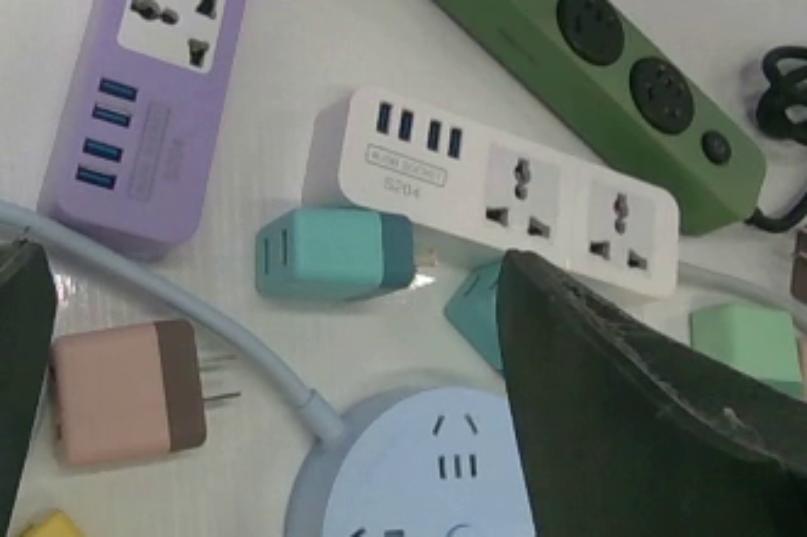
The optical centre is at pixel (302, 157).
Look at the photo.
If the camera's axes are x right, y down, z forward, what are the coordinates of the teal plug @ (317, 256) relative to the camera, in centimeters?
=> [0.5, 3.3, 31.7]
